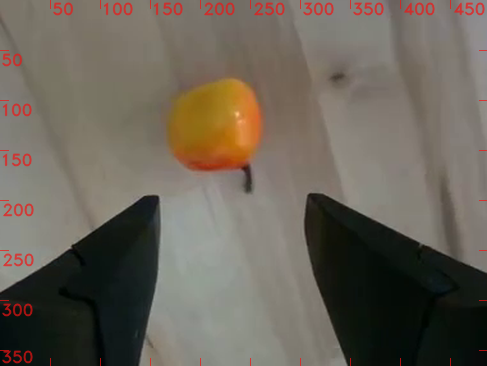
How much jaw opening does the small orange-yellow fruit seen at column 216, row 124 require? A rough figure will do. 3 cm
